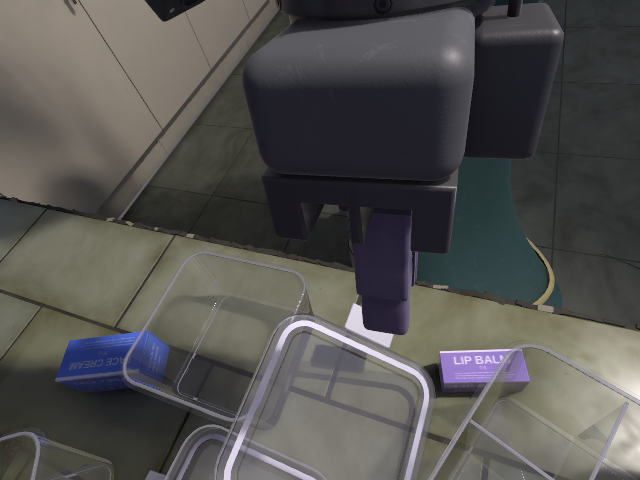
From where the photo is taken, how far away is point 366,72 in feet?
0.243

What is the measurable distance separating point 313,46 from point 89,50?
1.545m

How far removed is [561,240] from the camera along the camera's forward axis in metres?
1.158

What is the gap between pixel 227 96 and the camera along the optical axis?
1.970 m

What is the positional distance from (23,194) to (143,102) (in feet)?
1.849

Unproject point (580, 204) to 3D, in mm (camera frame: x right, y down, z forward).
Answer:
(801, -109, 1215)

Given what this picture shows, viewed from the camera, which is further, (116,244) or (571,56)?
(571,56)

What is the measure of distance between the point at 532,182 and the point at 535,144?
135.5cm

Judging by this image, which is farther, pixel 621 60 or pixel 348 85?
pixel 621 60

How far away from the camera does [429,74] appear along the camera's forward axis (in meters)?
0.071

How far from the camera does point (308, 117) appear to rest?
0.083 m

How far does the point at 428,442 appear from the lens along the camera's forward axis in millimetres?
317

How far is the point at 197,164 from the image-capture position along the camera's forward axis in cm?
170.5

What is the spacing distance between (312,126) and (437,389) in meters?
0.313

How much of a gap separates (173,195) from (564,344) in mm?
1539

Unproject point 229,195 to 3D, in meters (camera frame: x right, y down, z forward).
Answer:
(-0.355, -0.175, 1.553)

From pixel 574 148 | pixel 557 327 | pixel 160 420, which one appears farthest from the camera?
pixel 574 148

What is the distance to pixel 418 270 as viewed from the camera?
0.756 metres

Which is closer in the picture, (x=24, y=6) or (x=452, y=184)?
(x=452, y=184)

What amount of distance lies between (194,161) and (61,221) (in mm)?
1208

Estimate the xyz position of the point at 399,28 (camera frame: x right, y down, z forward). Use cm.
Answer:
(1.6, -4.4, 8.2)

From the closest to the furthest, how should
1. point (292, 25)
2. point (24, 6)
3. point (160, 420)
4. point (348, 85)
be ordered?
point (348, 85) < point (292, 25) < point (160, 420) < point (24, 6)

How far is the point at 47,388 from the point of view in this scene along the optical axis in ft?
1.361
